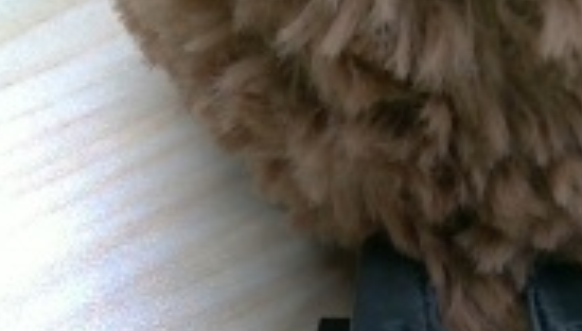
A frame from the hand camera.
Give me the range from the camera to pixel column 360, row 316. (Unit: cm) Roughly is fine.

8

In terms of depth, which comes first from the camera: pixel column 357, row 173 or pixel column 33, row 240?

pixel column 357, row 173

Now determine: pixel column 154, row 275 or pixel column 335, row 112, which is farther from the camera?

pixel column 154, row 275

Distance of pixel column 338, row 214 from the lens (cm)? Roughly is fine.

9

